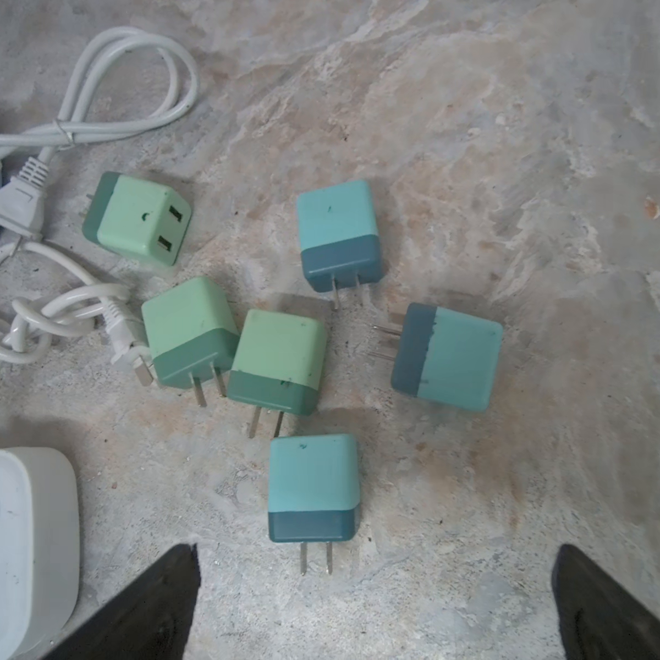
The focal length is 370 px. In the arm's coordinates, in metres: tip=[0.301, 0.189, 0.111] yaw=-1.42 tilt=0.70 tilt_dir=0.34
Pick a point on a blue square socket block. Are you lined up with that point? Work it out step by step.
Blue square socket block: pixel (335, 212)
Going straight down, the gripper lands at: (392, 503)
Gap right in the image ≈ -0.025 m
Gap up in the image ≈ 0.138 m
Image right, in the arm's axes = (cos(yaw), sin(yaw)) = (cos(-1.42), sin(-1.42)) = (0.150, -0.989)
Image up, in the arm's axes = (-sin(yaw), cos(yaw)) = (0.989, 0.150)
Move = gap right × image right + gap up × image up = -0.025 × (0.150, -0.989) + 0.138 × (0.989, 0.150) = (0.133, 0.045) m
Target = tip + move = (0.301, 0.189) + (0.133, 0.045) = (0.434, 0.234) m
Distance to move = √(0.133² + 0.045²) = 0.140 m
Lined up (within 0.02 m)? 0.140 ≥ 0.02, so no
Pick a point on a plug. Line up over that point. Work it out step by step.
Plug: pixel (313, 471)
Going straight down, the gripper lands at: (392, 503)
Gap right in the image ≈ -0.035 m
Gap up in the image ≈ 0.016 m
Image right, in the arm's axes = (cos(yaw), sin(yaw)) = (cos(-1.42), sin(-1.42)) = (0.150, -0.989)
Image up, in the arm's axes = (-sin(yaw), cos(yaw)) = (0.989, 0.150)
Move = gap right × image right + gap up × image up = -0.035 × (0.150, -0.989) + 0.016 × (0.989, 0.150) = (0.011, 0.037) m
Target = tip + move = (0.301, 0.189) + (0.011, 0.037) = (0.312, 0.226) m
Distance to move = √(0.011² + 0.037²) = 0.039 m
Lined up before the move (within 0.02 m)? 0.039 ≥ 0.02, so no
